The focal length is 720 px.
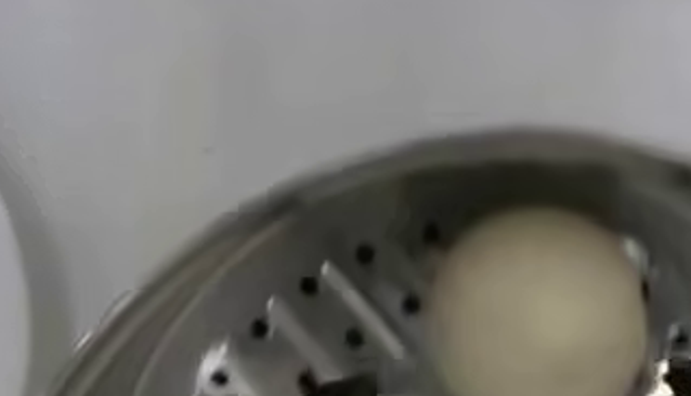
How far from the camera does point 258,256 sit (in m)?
0.258

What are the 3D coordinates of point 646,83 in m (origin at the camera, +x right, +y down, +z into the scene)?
(0.172, -0.067, 0.388)

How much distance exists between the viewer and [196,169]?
413 mm

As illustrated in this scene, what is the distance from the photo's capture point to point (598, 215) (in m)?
0.246

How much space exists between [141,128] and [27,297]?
10.5cm

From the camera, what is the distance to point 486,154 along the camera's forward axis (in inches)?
7.30

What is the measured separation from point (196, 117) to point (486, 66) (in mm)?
161

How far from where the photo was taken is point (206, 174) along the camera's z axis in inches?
16.25

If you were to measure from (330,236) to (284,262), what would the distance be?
0.018 meters

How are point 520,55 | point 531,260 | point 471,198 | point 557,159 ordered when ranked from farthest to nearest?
point 520,55
point 471,198
point 531,260
point 557,159

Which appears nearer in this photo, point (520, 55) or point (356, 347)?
point (356, 347)

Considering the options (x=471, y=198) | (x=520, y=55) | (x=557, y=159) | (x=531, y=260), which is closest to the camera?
(x=557, y=159)

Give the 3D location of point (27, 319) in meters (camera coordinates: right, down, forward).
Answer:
(-0.162, 0.064, 0.407)

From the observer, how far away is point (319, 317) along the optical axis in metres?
0.263

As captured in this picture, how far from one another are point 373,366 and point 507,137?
0.116 m

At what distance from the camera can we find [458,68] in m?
0.399

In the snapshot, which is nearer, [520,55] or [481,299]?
[481,299]

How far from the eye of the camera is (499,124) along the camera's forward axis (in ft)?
1.306

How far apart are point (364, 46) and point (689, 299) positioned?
0.227 meters

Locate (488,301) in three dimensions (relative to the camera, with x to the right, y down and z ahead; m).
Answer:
(0.045, 0.033, 0.219)

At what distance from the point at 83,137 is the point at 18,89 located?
0.040 metres

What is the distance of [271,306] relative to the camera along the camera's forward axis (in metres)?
0.264

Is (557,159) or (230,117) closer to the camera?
(557,159)
